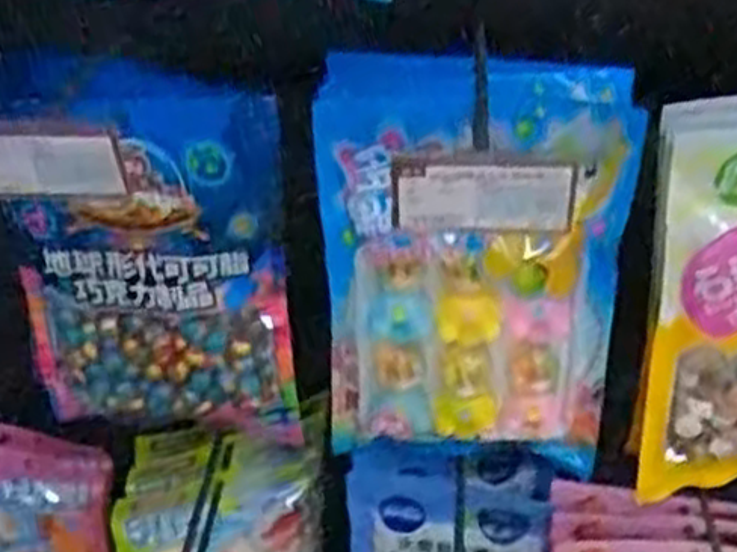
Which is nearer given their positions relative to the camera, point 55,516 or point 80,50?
point 80,50

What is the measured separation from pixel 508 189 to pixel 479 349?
211 millimetres

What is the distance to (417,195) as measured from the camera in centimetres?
49.1

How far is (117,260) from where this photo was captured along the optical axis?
632 millimetres

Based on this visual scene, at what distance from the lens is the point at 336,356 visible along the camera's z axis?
69.1cm

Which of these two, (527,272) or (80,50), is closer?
(80,50)

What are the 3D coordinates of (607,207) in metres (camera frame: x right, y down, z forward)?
(0.134, -0.039, 0.634)

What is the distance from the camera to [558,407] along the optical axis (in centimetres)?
69.7

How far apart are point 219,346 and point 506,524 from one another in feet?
0.866

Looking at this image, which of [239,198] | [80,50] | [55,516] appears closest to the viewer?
[80,50]

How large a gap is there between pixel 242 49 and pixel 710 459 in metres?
0.382

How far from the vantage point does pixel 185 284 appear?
2.098ft

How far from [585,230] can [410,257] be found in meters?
0.100

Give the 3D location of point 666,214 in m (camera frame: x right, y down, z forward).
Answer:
(0.162, -0.033, 0.613)

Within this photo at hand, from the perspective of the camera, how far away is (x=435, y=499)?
802mm

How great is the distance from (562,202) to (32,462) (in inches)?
18.67

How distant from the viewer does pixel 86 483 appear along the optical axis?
2.630 ft

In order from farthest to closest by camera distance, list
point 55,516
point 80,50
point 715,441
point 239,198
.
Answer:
point 55,516 > point 715,441 > point 239,198 > point 80,50

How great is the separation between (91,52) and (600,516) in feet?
1.502

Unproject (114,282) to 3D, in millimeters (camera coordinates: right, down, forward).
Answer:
(-146, 4, 641)

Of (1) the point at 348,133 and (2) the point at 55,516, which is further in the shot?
(2) the point at 55,516

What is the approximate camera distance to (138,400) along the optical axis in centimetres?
69.2

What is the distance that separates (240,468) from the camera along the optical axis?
0.785 m
